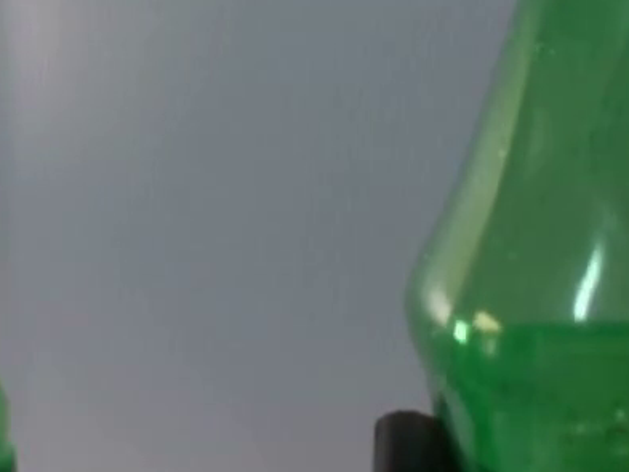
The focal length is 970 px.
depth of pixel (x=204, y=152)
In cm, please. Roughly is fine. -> 33cm
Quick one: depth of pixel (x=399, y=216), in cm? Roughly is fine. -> 29cm
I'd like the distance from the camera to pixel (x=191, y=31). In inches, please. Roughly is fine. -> 13in
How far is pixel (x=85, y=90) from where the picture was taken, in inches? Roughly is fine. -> 14in
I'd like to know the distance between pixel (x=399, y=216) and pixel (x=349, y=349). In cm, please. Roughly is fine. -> 5cm
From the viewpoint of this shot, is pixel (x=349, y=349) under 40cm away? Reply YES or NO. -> YES
